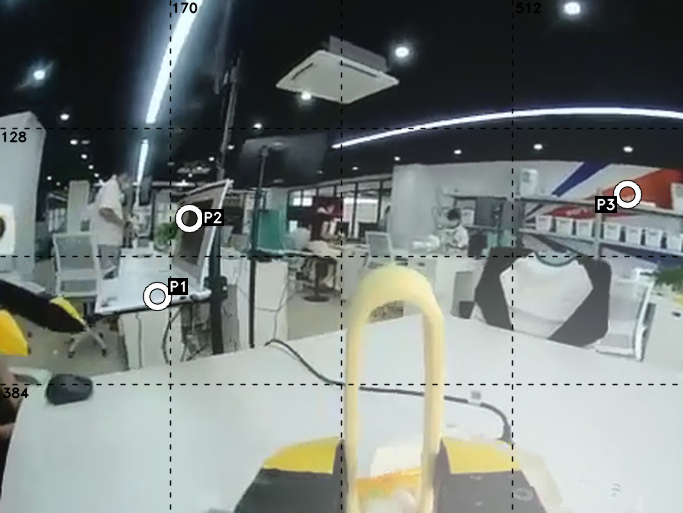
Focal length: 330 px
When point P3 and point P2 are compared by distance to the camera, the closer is point P2.
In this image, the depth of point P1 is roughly 62.9 cm.
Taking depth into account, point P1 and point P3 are 526.5 cm apart.
